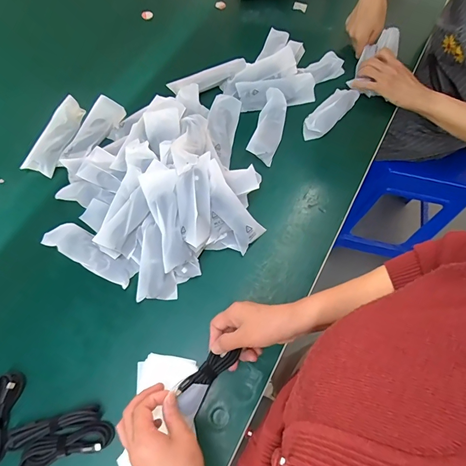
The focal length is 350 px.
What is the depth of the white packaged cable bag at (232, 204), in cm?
55.3
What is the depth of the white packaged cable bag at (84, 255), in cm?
55.6
